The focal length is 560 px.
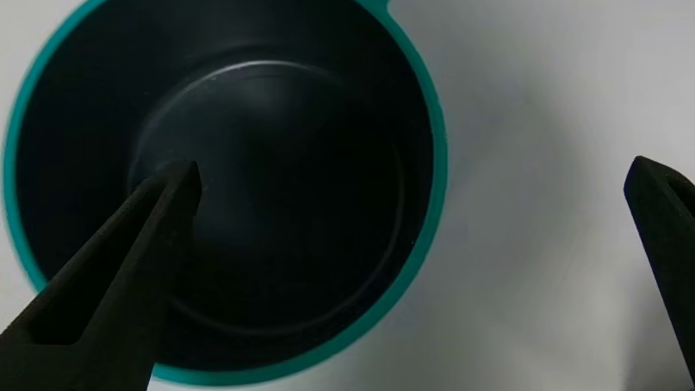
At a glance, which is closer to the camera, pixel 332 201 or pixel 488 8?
pixel 332 201

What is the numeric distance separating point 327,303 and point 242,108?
0.252ft

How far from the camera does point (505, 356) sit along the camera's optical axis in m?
0.204

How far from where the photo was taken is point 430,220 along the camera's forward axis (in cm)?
15.3

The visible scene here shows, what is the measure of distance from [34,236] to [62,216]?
17 mm

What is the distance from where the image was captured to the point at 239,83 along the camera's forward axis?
0.207 metres

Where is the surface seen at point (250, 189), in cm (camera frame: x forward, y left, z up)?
(20.3, 3.5, 0.2)

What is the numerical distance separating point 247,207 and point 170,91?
0.049 meters

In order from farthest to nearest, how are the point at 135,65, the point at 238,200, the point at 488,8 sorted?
the point at 488,8
the point at 238,200
the point at 135,65

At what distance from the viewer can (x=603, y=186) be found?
0.216 metres

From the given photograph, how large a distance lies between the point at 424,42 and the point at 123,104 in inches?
4.63

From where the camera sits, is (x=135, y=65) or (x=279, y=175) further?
(x=279, y=175)

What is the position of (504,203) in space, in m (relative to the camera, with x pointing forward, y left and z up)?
(0.215, -0.061, -0.003)

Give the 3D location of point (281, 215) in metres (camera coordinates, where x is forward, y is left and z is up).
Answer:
(0.202, 0.024, -0.007)

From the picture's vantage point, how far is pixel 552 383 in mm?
202

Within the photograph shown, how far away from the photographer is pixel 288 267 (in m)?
0.198

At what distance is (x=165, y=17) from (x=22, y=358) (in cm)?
12.5

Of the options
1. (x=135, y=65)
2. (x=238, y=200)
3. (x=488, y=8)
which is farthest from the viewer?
(x=488, y=8)

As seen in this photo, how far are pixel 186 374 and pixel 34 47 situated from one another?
17.0 centimetres

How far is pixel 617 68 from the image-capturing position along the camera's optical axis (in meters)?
0.225

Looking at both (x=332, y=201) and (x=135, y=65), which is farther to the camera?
(x=332, y=201)

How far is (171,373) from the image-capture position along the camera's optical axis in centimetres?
12.4

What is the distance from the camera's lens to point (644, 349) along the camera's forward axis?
203mm
